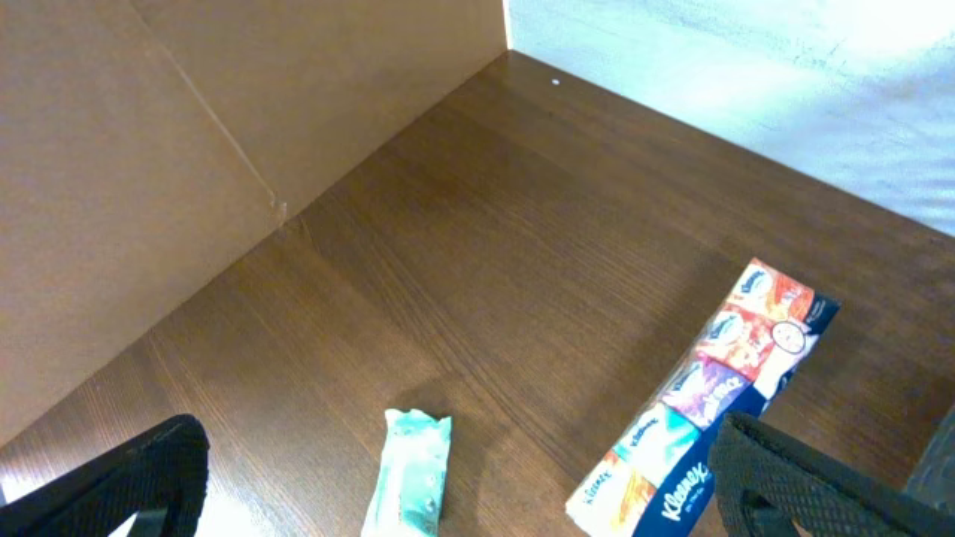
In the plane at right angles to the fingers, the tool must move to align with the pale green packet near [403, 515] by 56 millimeters left and 256 millimeters down.
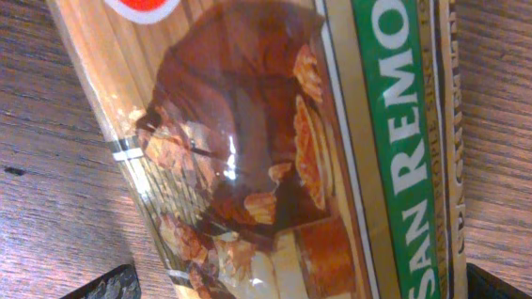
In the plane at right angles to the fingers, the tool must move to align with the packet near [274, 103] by 3 millimeters left and 61 millimeters up.
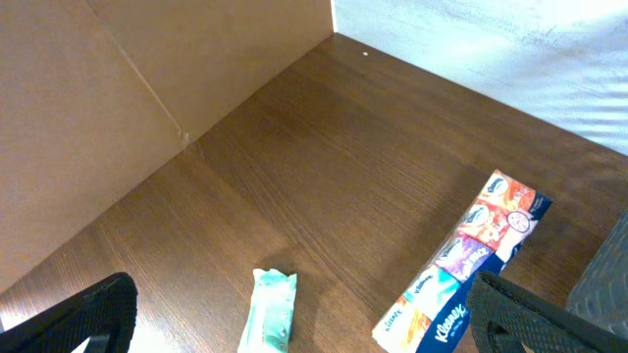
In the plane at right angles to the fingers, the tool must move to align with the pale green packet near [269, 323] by 54 millimeters left and 253 millimeters down.
